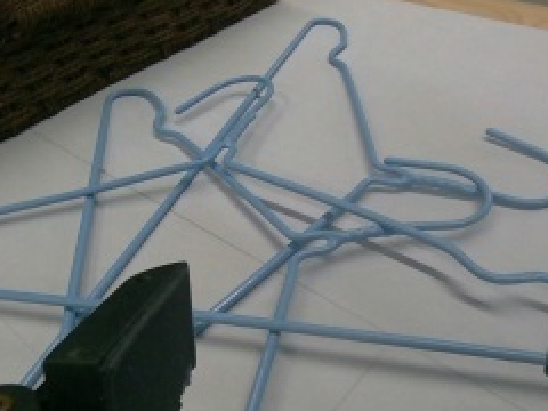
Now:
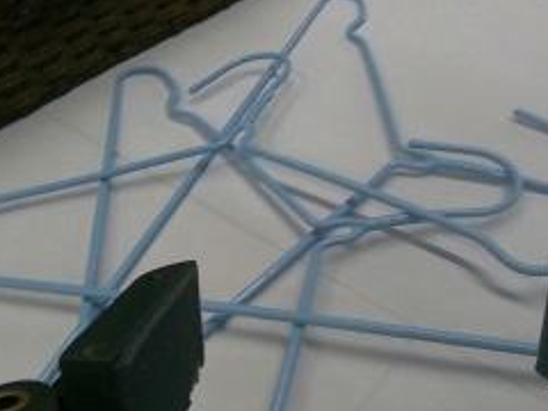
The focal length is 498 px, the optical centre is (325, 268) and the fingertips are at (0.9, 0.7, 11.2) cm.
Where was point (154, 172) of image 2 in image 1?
[138, 188]
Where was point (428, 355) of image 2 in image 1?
[399, 360]
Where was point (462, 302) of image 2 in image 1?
[433, 310]
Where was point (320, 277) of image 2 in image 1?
[297, 287]
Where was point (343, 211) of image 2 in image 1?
[320, 224]
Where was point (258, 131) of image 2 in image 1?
[240, 149]
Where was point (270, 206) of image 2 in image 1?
[250, 220]
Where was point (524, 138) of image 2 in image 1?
[494, 155]
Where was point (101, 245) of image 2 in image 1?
[85, 257]
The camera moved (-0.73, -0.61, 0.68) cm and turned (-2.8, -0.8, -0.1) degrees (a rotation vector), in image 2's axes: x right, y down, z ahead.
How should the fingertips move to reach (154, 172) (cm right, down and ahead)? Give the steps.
Match in image 1: (138, 188)
Lens distortion: small, but there's too little parallax to triangulate reliably
Estimated depth ≈ 26.7 cm
Right of the camera = (x − centre x) × depth / focal length = (154 − 325) × 26.7 / 498 = -9.2 cm
Down from the camera = (y − centre y) × depth / focal length = (172 − 268) × 26.7 / 498 = -5.1 cm
From the fingertips = (right, down, depth) − fingertips = (-9.2, -5.1, 26.7) − (0.9, 0.7, 11.2) = (-10.1, -5.8, 15.5) cm
Between the fingers? no
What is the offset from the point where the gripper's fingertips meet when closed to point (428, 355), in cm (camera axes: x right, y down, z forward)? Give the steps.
Match in image 1: (399, 360)
Lens distortion: small
Corrected for the turn = (399, 360) rotated by (2.8, 0.8, 0.1) degrees = (405, 335)
Shift in x = 405 − 428 = -23 px
Pixels from centre = 405 − 325 = 80 px
Depth = (focal length × move right − pixels from centre × move ahead) / shift = (498 × (-0.73) − 80 × 0.68) / (-23) = (-363.54 − 54.4) / (-23) = -417.94 / (-23) = 18.2 cm
Right of the camera = (x − centre x) × depth / focal length = (428 − 325) × 18.2 / 498 = 3.8 cm
Down from the camera = (y − centre y) × depth / focal length = (355 − 268) × 18.2 / 498 = 3.2 cm
From the fingertips = (right, down, depth) − fingertips = (3.8, 3.2, 18.2) − (0.9, 0.7, 11.2) = (2.9, 2.5, 7.0) cm
Between the fingers? no
